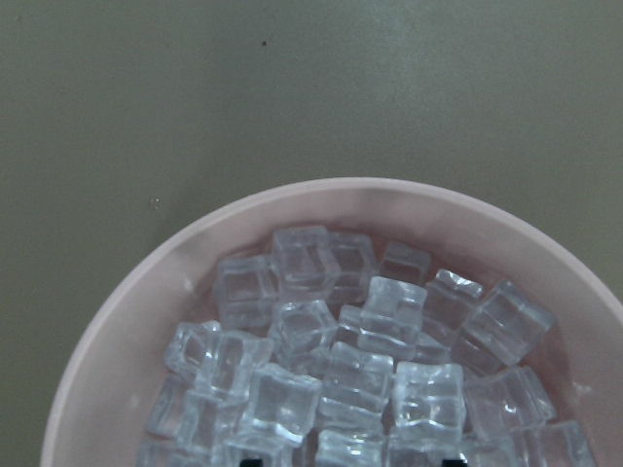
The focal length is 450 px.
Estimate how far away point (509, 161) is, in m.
0.240
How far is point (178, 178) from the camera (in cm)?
25.0
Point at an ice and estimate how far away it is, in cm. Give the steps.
Location: (245, 286)
Edge pixels: (242, 258), (249, 329)
Size in pixels = sqrt((249 - 242)^2 + (329 - 258)^2) = 71 px
Actual size ≈ 3.0 cm
Distance from the camera = focal length * actual size / size in pixels = 450 * 3.0 / 71 = 19.0 cm
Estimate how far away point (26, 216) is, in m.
0.254
